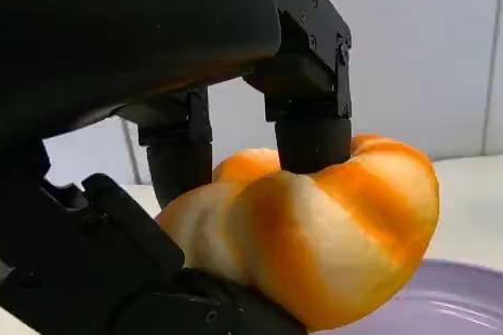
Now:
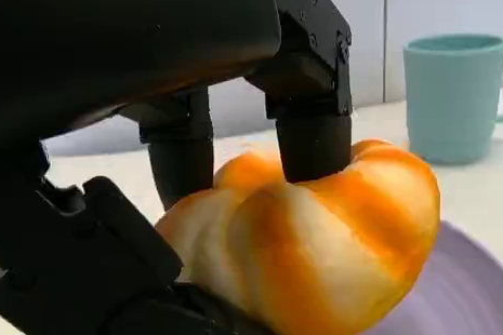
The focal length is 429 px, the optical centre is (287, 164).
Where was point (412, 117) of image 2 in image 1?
out of view
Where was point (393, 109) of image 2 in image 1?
[493, 163]
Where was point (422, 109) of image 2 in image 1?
out of view
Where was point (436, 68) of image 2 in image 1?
out of view
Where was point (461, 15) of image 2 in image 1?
out of view
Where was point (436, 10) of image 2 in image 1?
out of view
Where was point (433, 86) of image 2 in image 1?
out of view
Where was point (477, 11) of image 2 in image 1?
out of view
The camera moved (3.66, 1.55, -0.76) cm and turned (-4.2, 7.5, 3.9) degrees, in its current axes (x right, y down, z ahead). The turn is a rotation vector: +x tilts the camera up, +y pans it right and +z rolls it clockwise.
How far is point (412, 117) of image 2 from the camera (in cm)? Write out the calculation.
Same point in image 1: out of view, so can't triangulate
Depth by eye ≈ 35.5 cm
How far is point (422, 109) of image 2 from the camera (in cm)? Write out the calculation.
Same point in image 1: out of view, so can't triangulate
Depth by eye ≈ 34.0 cm
